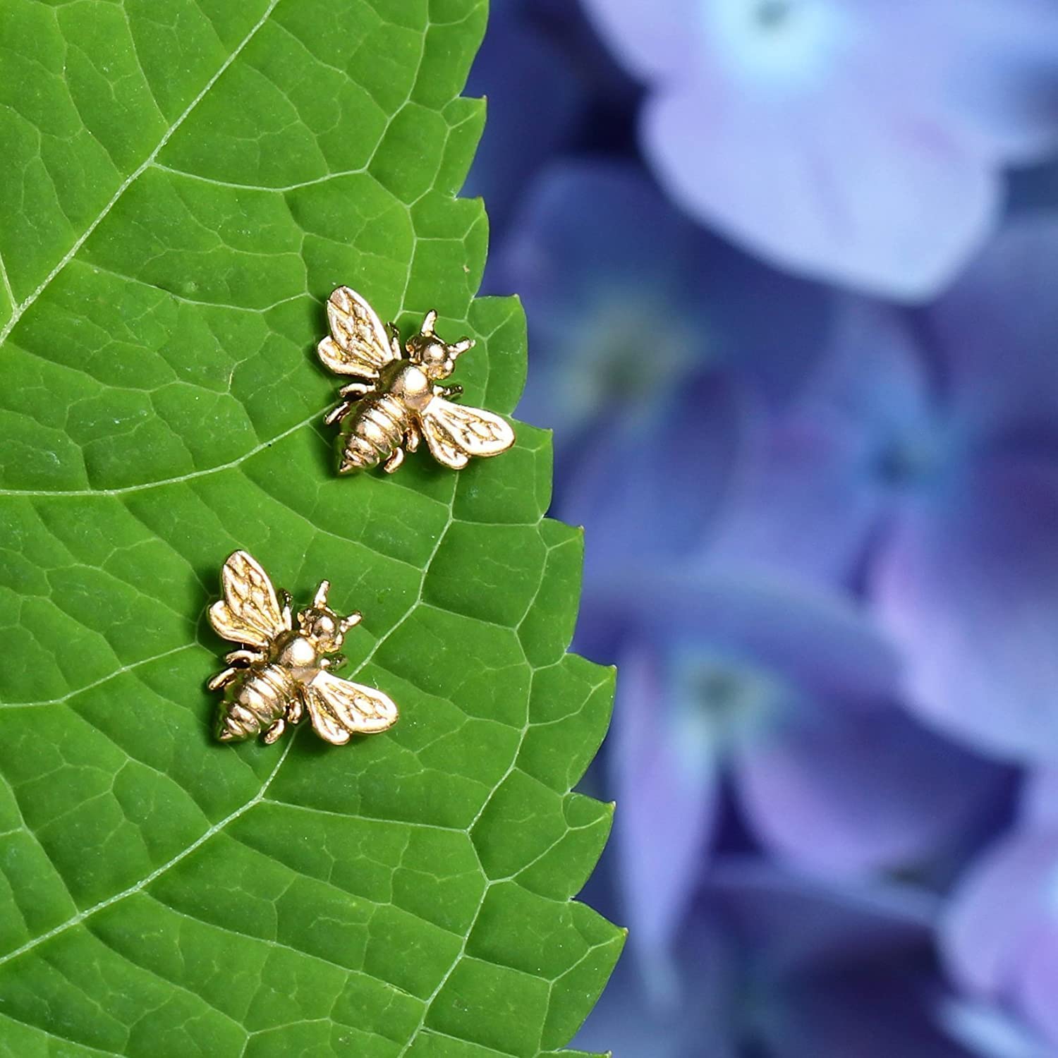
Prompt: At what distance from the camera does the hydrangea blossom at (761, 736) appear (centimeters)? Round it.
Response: Roughly 18 cm

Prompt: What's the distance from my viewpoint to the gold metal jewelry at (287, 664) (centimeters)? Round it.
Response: Roughly 10 cm

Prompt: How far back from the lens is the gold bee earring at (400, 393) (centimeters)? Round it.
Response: Roughly 10 cm

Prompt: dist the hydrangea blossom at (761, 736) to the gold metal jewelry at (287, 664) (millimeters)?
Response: Roughly 85 mm

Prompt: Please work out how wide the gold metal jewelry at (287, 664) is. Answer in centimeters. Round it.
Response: Roughly 1 cm

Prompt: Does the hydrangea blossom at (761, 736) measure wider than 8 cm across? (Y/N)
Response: N

